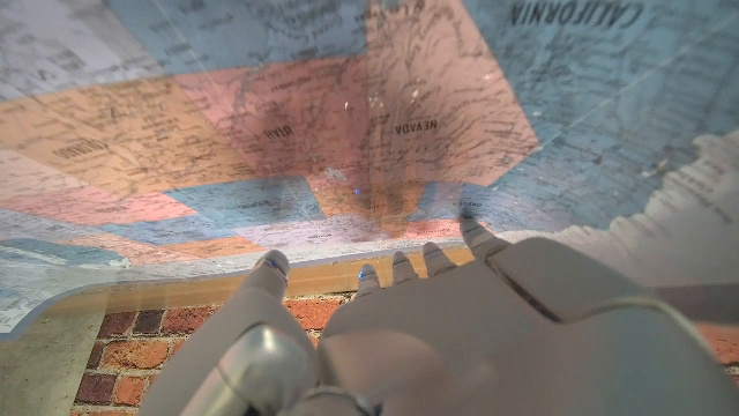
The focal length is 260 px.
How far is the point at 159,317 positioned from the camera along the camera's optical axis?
65.4 cm

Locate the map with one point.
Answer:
(348, 128)

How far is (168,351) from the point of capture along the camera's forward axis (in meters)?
0.616

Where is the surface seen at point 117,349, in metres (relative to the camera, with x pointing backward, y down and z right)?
(-0.653, 0.315, -0.627)

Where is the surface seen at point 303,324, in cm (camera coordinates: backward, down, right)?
(-55.3, 21.7, -13.1)

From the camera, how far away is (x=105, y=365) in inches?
25.43

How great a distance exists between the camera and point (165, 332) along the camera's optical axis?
2.086 ft

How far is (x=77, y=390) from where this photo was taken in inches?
25.34

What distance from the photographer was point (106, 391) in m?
0.621

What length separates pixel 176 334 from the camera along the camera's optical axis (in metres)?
0.627

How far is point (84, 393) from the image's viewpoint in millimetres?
634
